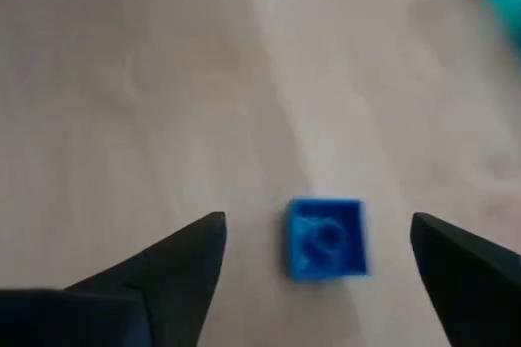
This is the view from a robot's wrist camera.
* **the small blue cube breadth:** 0.037m
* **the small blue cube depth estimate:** 0.136m
